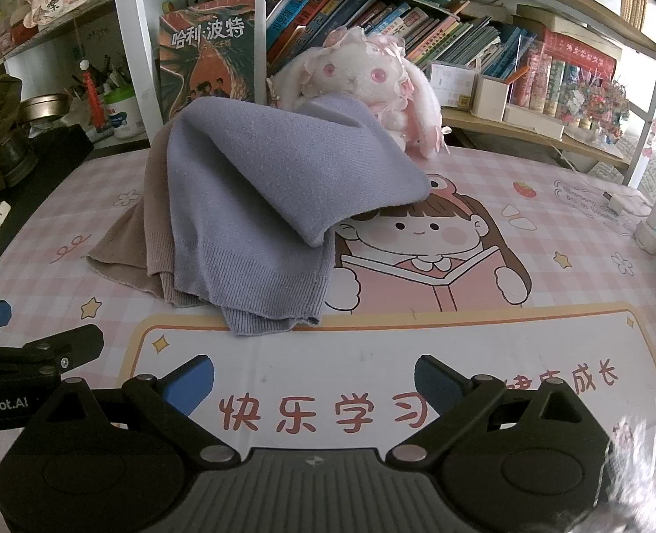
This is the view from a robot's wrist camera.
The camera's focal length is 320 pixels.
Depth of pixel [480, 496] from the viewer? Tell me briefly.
Estimated at 0.038 metres.

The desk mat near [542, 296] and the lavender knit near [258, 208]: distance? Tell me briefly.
About 0.268 metres apart.

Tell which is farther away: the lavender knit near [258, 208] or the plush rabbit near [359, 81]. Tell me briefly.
I'd go with the plush rabbit.

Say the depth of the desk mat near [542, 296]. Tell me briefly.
Close to 0.257 metres.

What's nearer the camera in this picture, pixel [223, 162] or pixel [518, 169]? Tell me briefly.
Pixel [223, 162] is in front.

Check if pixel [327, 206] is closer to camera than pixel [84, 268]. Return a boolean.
True

